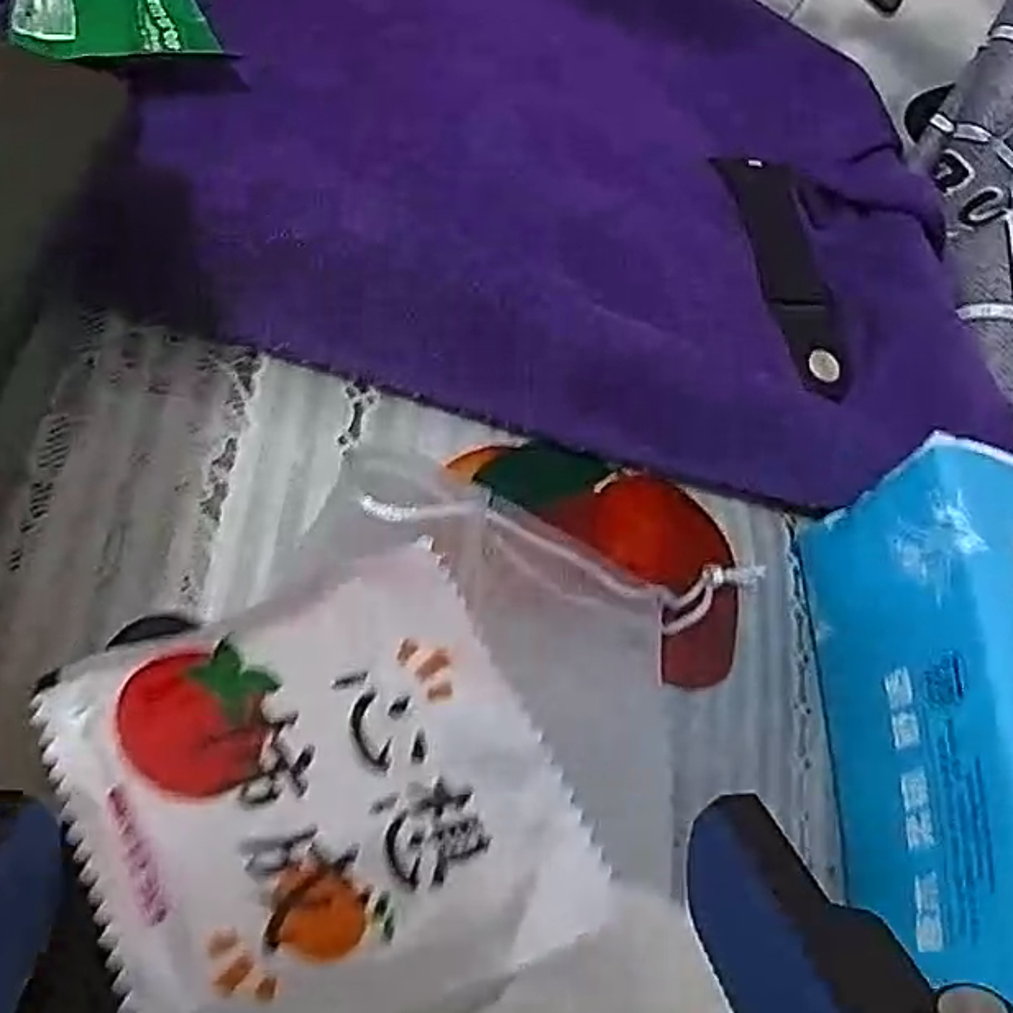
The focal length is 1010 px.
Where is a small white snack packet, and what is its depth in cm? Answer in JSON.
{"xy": [322, 813], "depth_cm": 12.3}
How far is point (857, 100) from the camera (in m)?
0.320
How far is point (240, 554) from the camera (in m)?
0.189
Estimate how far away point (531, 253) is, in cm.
24.8
